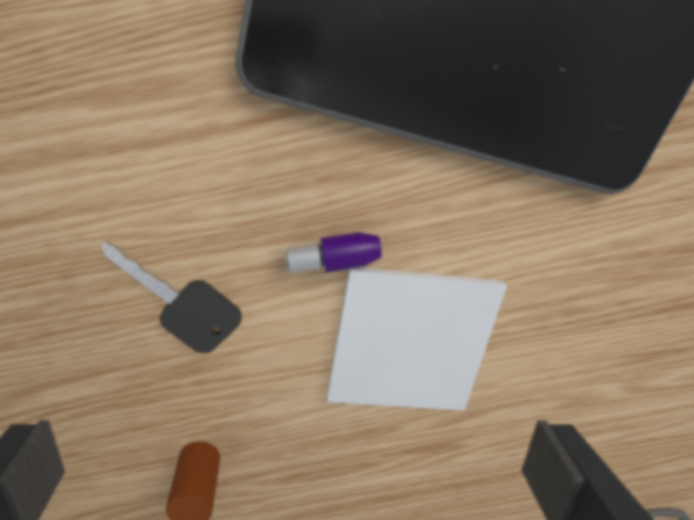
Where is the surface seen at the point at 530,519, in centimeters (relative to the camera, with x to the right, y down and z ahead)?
(9.9, 14.2, 25.5)

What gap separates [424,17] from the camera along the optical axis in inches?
5.83

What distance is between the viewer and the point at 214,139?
16.0 cm

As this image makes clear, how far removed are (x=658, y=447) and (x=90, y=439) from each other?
27.6 cm

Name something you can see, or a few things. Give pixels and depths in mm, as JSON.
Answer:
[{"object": "key", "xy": [186, 305], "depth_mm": 178}, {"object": "phone", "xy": [482, 27], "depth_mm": 151}, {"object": "cap", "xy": [194, 484], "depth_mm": 185}, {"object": "tile", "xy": [411, 338], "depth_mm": 196}, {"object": "plug", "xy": [335, 254], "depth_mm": 168}]

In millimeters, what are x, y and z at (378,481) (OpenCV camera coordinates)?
(15, 112, 231)

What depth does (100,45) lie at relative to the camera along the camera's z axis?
146 millimetres

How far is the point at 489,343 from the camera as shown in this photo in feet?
0.678

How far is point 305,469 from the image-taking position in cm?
22.2

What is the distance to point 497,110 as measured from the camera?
0.161 meters

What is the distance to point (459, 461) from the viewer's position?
0.232 metres

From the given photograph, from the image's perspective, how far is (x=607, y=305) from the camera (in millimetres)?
206
